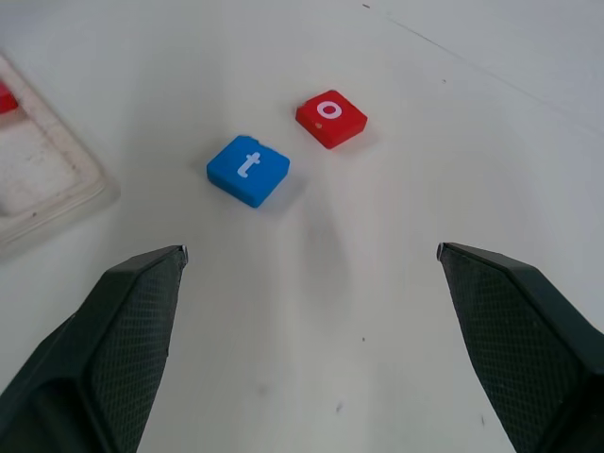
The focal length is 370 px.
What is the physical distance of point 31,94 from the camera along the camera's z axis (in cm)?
19.6

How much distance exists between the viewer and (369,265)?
16.9cm

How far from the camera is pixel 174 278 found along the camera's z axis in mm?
95

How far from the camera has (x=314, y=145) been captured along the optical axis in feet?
0.676

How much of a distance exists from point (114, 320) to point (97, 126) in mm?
162

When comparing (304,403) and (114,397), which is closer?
(114,397)

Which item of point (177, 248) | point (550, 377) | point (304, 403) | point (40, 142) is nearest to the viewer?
point (550, 377)

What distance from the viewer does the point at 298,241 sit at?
0.171m

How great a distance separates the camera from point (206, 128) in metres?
0.201

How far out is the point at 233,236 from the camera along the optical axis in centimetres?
16.8

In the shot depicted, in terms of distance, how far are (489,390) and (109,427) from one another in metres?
0.075

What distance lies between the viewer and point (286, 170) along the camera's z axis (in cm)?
18.5

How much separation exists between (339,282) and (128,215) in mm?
99

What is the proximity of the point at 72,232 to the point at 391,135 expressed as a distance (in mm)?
173

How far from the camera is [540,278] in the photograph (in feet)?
0.235

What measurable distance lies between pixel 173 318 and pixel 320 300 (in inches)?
2.98

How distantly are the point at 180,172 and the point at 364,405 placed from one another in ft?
0.437

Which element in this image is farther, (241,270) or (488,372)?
(241,270)

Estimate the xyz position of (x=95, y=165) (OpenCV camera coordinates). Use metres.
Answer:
(-0.096, -0.029, 0.177)

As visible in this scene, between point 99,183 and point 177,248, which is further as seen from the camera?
point 99,183

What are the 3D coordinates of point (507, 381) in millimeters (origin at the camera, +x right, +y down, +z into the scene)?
(41, 31, 72)

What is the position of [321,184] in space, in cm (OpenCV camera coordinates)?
(1.3, -2.1, 19.2)

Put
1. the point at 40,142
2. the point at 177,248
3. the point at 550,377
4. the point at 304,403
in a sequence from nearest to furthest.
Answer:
the point at 550,377, the point at 177,248, the point at 304,403, the point at 40,142
